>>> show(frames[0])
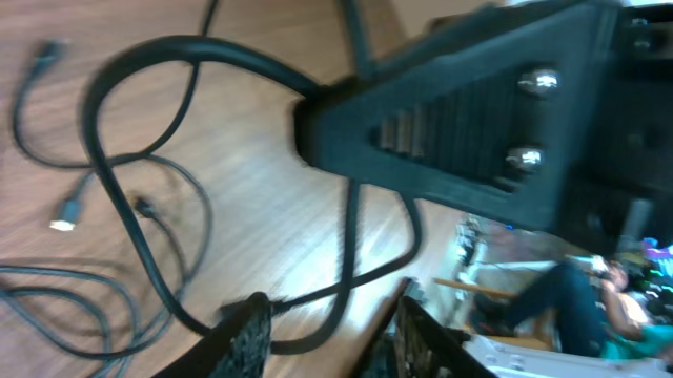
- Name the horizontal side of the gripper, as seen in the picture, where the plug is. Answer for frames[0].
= left
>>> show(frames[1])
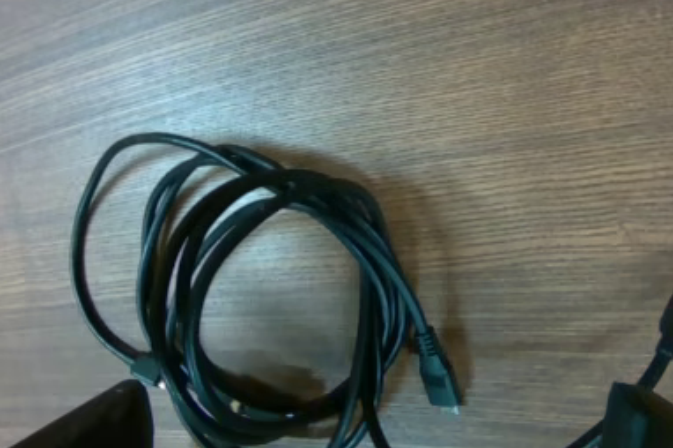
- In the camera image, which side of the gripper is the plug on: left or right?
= right
